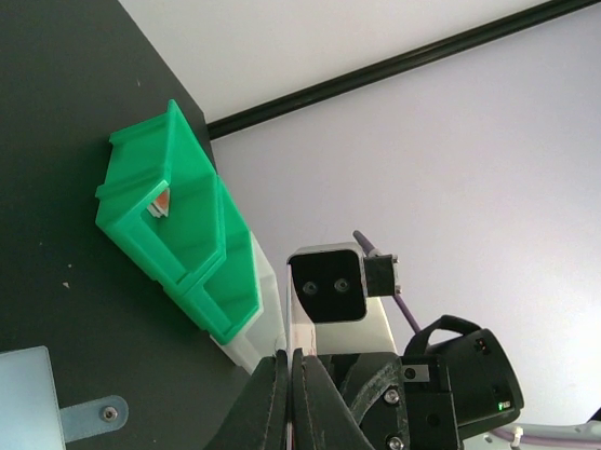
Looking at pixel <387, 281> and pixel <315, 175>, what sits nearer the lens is pixel <387, 281>.
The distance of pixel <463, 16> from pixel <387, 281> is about 834 mm.
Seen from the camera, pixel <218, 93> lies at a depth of 912 mm.
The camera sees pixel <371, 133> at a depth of 925 mm.
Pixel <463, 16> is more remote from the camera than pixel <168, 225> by 378 mm.
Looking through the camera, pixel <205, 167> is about 536 mm away.
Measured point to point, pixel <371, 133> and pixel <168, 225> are 561 mm apart.
